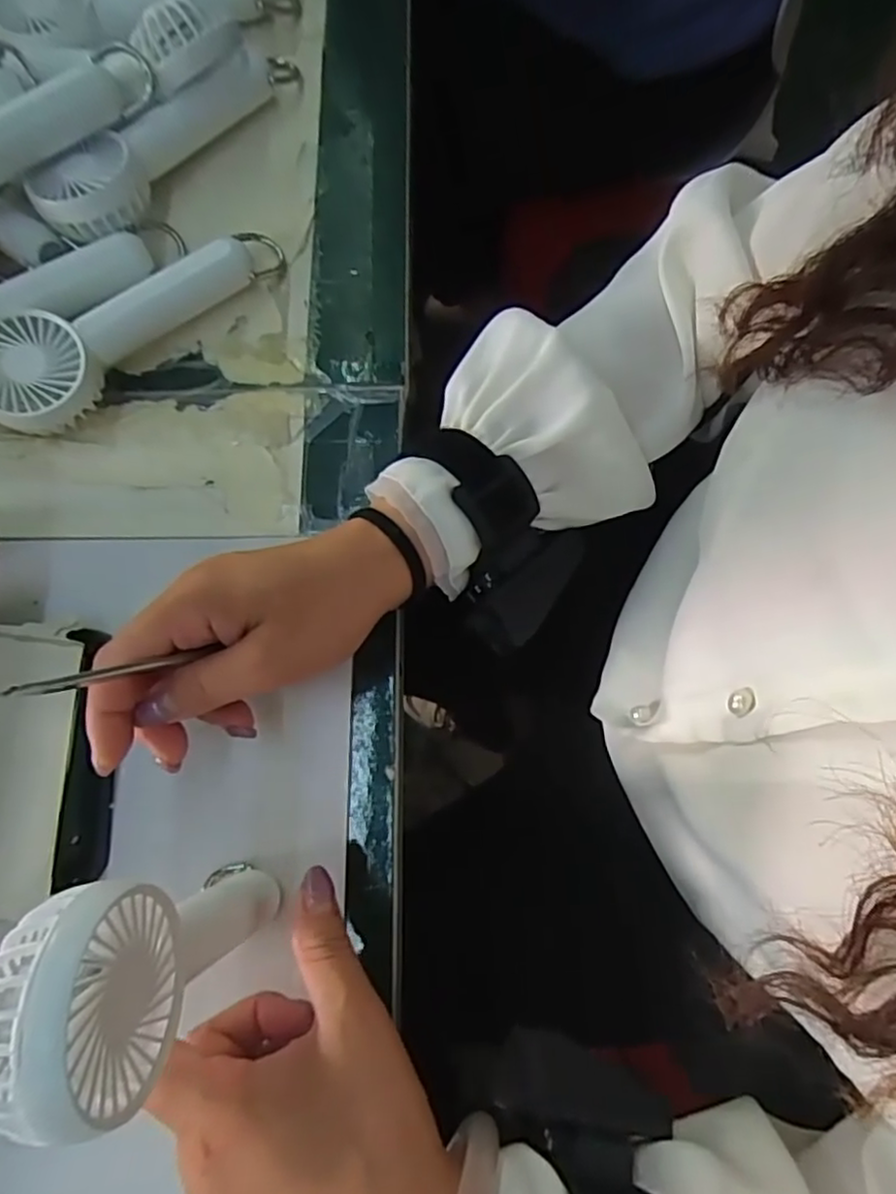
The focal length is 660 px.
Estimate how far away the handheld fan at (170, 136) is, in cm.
35.8
